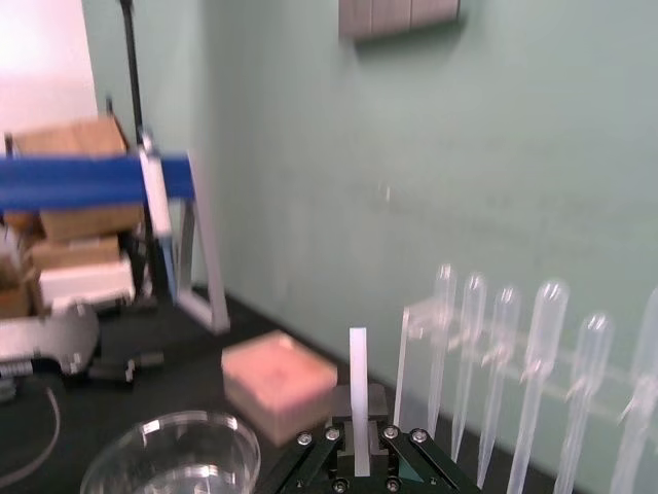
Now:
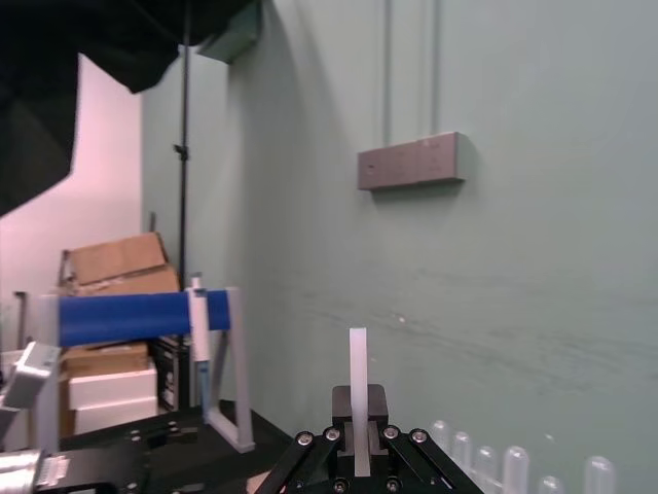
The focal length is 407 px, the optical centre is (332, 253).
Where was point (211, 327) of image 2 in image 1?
[169, 195]
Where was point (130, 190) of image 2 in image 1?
[78, 69]
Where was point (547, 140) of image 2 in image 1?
out of view
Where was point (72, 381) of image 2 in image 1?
[41, 276]
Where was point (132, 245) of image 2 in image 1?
[85, 128]
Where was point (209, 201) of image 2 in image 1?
[168, 74]
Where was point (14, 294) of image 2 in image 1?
out of view
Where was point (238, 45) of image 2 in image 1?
out of view
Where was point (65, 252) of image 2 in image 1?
[7, 136]
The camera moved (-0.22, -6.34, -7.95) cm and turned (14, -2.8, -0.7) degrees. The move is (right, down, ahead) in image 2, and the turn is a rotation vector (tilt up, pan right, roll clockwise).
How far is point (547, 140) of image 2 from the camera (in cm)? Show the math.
Match in image 1: out of view, so can't triangulate
Depth by eye ≈ 64.6 cm
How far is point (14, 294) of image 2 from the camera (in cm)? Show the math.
Match in image 1: out of view, so can't triangulate
Depth by eye ≈ 211.1 cm
